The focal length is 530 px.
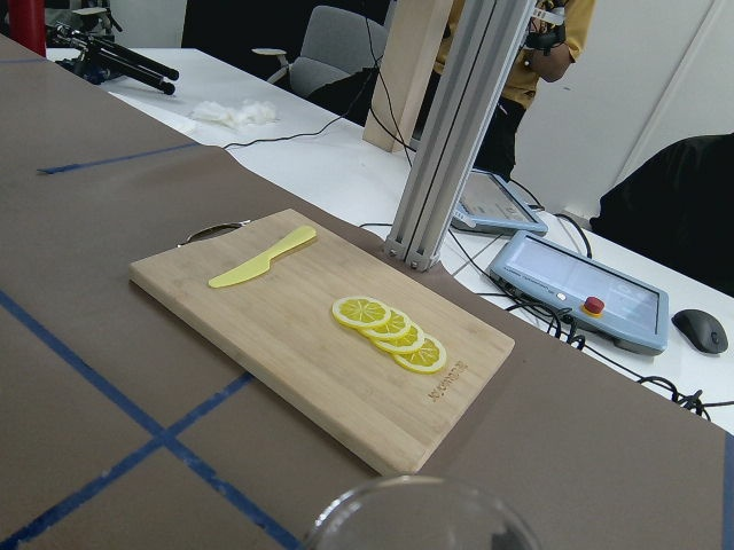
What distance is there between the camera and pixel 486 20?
1.725 feet

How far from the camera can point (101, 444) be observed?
369 mm

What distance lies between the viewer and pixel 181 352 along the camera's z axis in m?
0.459

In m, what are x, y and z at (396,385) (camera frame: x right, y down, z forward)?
(0.025, 0.099, 0.468)

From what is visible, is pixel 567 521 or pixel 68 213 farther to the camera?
pixel 68 213

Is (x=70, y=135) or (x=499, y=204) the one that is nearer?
(x=70, y=135)

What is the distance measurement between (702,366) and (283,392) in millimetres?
753

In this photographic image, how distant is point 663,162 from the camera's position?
4.553ft

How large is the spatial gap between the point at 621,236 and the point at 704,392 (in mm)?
760

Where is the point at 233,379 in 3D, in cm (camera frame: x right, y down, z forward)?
(-11.4, 9.0, 44.8)

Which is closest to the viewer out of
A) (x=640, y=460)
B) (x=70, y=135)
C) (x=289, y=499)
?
(x=289, y=499)

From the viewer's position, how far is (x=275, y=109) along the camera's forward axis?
1.344 m

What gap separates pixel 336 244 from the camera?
645 mm

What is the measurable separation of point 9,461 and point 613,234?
1500mm

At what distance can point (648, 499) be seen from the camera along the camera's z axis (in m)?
0.456

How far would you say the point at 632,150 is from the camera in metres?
2.228

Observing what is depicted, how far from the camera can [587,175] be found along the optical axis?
2.358m

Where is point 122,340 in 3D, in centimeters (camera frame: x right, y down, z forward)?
(-21.0, 5.8, 45.3)

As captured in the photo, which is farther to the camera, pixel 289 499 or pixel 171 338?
pixel 171 338

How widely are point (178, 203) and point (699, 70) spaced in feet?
7.006

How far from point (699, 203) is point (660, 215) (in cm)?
9.3

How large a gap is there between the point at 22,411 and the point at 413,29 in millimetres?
1122

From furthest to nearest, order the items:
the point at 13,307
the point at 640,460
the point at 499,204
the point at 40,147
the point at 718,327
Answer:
1. the point at 499,204
2. the point at 718,327
3. the point at 40,147
4. the point at 640,460
5. the point at 13,307
